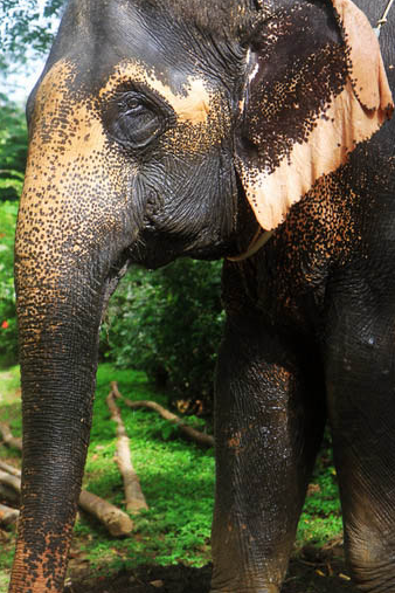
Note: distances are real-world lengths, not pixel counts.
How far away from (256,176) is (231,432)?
1.07m

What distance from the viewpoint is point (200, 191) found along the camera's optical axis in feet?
8.37

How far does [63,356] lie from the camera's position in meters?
2.23

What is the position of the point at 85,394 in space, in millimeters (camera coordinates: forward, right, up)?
(2283, -278, -245)

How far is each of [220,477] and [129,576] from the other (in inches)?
59.6

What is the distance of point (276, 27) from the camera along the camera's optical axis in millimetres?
2576

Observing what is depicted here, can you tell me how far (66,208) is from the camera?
225cm

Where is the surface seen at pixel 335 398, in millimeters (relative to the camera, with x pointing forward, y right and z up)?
(2781, 422, -310)

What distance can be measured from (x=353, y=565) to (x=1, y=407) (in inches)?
289

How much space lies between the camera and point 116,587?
4.40 meters

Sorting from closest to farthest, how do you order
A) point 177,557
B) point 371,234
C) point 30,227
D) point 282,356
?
point 30,227
point 371,234
point 282,356
point 177,557

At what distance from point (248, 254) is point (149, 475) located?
14.3 ft

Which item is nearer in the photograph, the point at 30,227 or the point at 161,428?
the point at 30,227

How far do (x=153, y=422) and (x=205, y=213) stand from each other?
19.9ft

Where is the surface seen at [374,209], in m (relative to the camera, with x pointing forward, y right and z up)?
(2.62, 0.51, 0.25)

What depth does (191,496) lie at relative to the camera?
6282 mm

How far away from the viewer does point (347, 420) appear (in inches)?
109

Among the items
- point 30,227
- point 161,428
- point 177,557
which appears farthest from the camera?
point 161,428

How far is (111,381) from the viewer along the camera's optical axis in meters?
9.90

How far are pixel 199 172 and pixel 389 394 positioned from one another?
0.87 metres

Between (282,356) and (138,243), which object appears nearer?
(138,243)

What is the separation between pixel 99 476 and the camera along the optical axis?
6.97 meters
